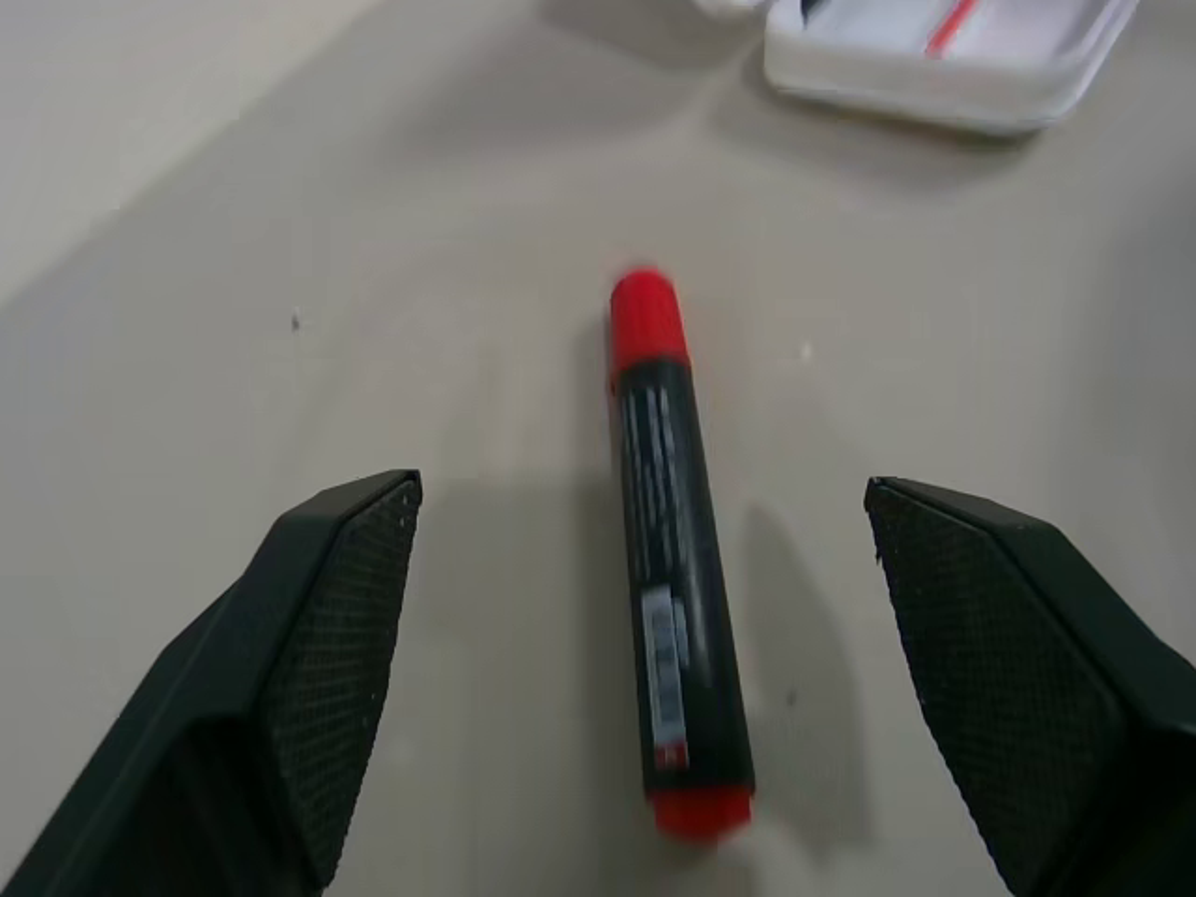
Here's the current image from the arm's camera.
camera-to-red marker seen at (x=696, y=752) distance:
4 inches
